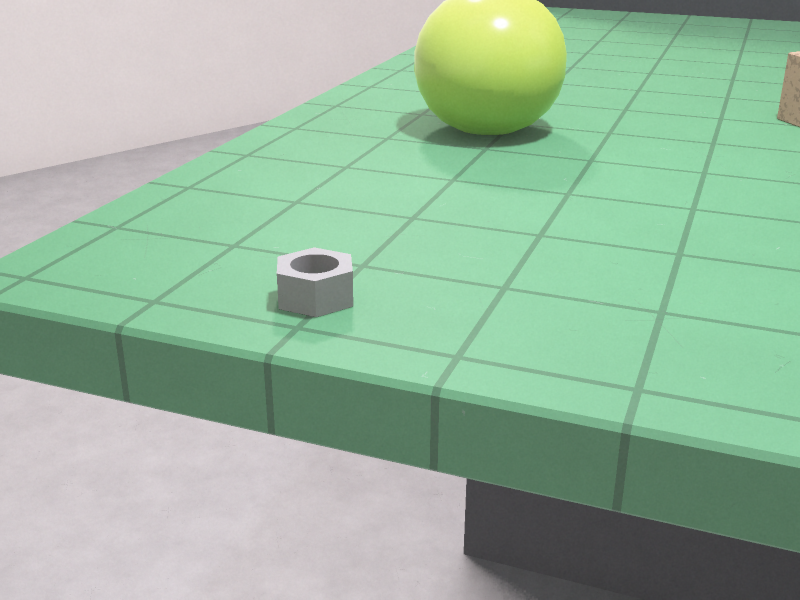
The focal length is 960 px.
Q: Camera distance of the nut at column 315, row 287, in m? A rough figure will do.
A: approximately 0.32 m
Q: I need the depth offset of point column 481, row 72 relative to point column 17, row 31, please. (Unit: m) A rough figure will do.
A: approximately -2.13 m
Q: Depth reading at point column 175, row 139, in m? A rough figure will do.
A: approximately 3.05 m
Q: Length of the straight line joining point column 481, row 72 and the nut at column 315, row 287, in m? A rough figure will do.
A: approximately 0.21 m
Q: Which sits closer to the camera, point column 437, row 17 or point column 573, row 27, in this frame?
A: point column 437, row 17
